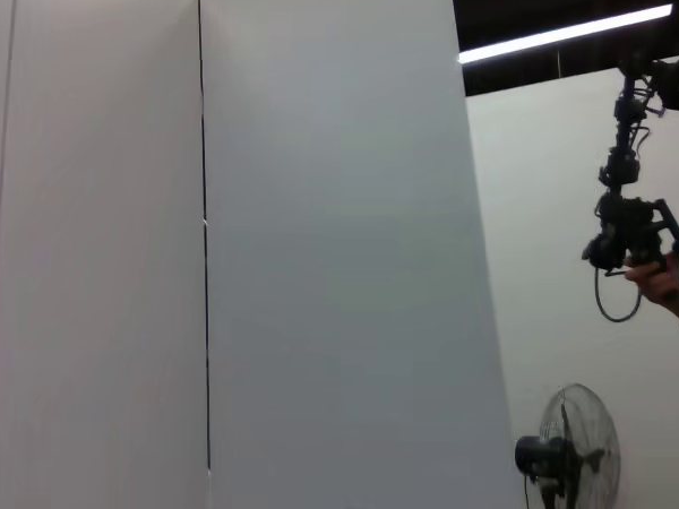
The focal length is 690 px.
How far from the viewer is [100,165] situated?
740 mm

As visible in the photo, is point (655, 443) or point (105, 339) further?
point (655, 443)

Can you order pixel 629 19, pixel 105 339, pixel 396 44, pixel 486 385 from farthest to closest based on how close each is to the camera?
pixel 629 19, pixel 396 44, pixel 486 385, pixel 105 339

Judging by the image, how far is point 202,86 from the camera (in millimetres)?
1004

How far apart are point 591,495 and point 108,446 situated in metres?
1.984

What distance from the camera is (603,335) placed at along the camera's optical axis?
7.975 ft

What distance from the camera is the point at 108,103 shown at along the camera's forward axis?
77.0 cm

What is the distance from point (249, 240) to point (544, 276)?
5.945 ft

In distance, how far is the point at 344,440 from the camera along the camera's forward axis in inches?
33.53

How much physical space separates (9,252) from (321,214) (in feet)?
1.363

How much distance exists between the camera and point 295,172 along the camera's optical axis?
3.067 feet

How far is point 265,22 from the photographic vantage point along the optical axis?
990 millimetres

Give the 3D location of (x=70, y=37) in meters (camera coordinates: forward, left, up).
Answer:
(0.721, 0.278, 0.225)

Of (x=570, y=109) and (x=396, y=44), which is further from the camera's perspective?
(x=570, y=109)

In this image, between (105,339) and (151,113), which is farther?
(151,113)

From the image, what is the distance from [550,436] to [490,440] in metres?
1.637

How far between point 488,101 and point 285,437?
2194 mm

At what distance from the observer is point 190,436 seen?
846 millimetres

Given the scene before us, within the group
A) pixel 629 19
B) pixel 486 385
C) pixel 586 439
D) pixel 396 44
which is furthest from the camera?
pixel 629 19

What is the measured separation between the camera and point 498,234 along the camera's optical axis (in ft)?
8.518

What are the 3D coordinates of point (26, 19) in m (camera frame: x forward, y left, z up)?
(0.658, 0.296, 0.222)

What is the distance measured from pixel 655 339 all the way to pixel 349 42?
1897 mm

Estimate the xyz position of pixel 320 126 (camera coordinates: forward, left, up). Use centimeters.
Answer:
(93.9, 2.5, 17.5)
